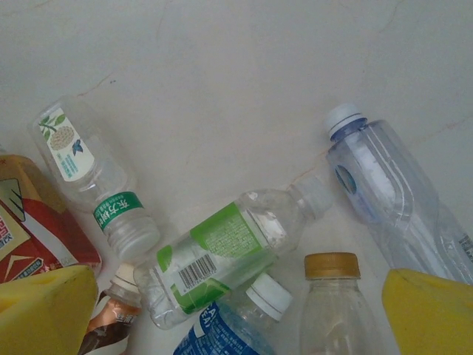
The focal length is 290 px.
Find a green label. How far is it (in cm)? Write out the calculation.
Position in the image: (120, 203)
Edges: (95, 219), (136, 196)
Apparent size = √((136 - 95)² + (219 - 196)²) = 47 px
Real size ≈ 3.8 cm
Distance from the camera = focal length × real size / apparent size = 290 × 3.8 / 47 = 23.4 cm
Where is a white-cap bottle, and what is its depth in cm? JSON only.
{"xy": [233, 325], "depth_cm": 19.3}
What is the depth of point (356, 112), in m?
0.23
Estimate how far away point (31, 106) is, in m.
0.35
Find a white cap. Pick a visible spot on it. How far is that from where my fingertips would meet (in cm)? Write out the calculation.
Where the fingertips would meet: at (239, 281), depth ≈ 9.4 cm
White cap: at (270, 296), depth ≈ 20.4 cm
Ahead = object depth - fingertip depth = 20.4 - 9.4 = 11.0 cm
Right of the fingertips ≈ 2.3 cm
Down from the fingertips ≈ 5.0 cm
Straight-line distance = √(ahead² + right² + down²) = √(11.0² + 2.3² + 5.0²) = 12.3 cm
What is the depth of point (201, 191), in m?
0.28
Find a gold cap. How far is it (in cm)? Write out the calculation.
Position in the image: (324, 265)
Edges: (304, 265), (358, 264)
Apparent size = √((358 - 304)² + (265 - 264)²) = 54 px
Real size ≈ 3.8 cm
Distance from the camera = focal length × real size / apparent size = 290 × 3.8 / 54 = 20.4 cm
